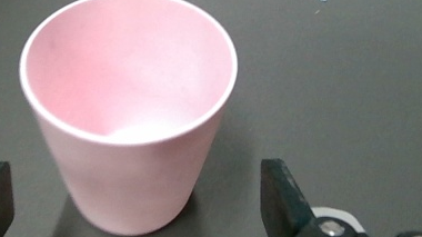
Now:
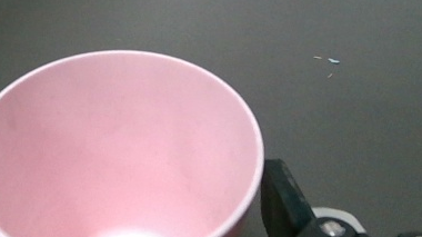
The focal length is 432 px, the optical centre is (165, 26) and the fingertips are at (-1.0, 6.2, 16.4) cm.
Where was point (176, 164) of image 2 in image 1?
[177, 81]
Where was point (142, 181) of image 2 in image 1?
[151, 94]
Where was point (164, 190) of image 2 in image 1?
[167, 101]
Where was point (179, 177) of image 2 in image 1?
[179, 91]
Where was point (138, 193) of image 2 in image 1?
[147, 103]
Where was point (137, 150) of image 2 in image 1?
[147, 70]
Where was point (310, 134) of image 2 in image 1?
[293, 61]
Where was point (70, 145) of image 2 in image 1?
[95, 63]
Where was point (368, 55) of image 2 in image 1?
out of view
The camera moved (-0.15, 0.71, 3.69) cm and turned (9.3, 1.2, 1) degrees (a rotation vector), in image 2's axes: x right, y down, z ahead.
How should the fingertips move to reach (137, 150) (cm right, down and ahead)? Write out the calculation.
In image 1: (147, 70)
Lens distortion: small
Corrected for the turn = (147, 70) rotated by (-9.3, -1.2, -1) degrees = (139, 143)
Shift in y = 143 − 150 = -7 px, too small to triangulate
Estimated depth ≈ 15.3 cm
Right of the camera = (x − centre x) × depth ÷ focal length = (137 − 165) × 15.3 ÷ 432 = -1.0 cm
Down from the camera = (y − centre y) × depth ÷ focal length = (150 − 26) × 15.3 ÷ 432 = 4.4 cm
From the fingertips = (right, down, depth) − fingertips = (-1.0, 4.4, 15.3) − (-1.0, 6.2, 16.4) = (0.0, -1.8, -1.1) cm
Would closing now pinch that exact spot? no
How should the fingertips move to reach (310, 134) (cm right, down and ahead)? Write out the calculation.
In image 1: (293, 61)
Lens distortion: small
Corrected for the turn = (293, 61) rotated by (-9.3, -1.2, -1) degrees = (288, 130)
Shift in x = 288 − 310 = -22 px
Pixels from centre = 288 − 165 = 123 px
Depth = (focal length × move right − pixels from centre × move ahead) ÷ shift = (432 × (-0.15) − 123 × 3.69) ÷ (-22) = (-64.8 − 453.87) ÷ (-22) = -518.67 ÷ (-22) = 23.6 cm
Right of the camera = (x − centre x) × depth ÷ focal length = (310 − 165) × 23.6 ÷ 432 = 7.9 cm
Down from the camera = (y − centre y) × depth ÷ focal length = (134 − 26) × 23.6 ÷ 432 = 5.9 cm
From the fingertips = (right, down, depth) − fingertips = (7.9, 5.9, 23.6) − (-1.0, 6.2, 16.4) = (8.9, -0.3, 7.2) cm
Would closing now pinch that exact spot? no
